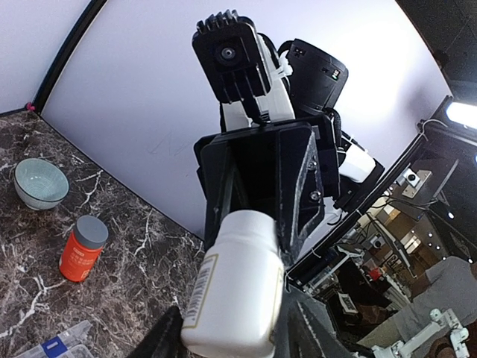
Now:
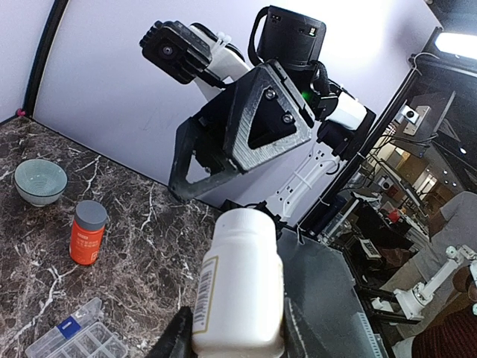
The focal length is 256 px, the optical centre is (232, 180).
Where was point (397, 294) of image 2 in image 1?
[375, 351]
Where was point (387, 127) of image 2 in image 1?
[388, 188]
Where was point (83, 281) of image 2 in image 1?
[69, 298]
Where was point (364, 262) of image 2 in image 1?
[340, 316]
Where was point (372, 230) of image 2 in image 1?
[351, 286]
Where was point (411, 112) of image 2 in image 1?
[413, 176]
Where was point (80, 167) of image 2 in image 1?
[81, 178]
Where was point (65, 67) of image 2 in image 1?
[85, 72]
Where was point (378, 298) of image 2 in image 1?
[356, 353]
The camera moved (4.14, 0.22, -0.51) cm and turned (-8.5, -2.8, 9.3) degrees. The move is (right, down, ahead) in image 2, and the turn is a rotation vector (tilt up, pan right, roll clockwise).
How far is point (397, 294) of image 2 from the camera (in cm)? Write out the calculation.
Match in image 1: (375, 351)
Lens distortion: too large to triangulate
Depth by eye ~ 83.0 cm
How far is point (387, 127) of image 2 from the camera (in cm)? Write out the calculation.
Match in image 1: (388, 188)
Lens distortion: too large to triangulate
Depth by eye ~ 71.5 cm
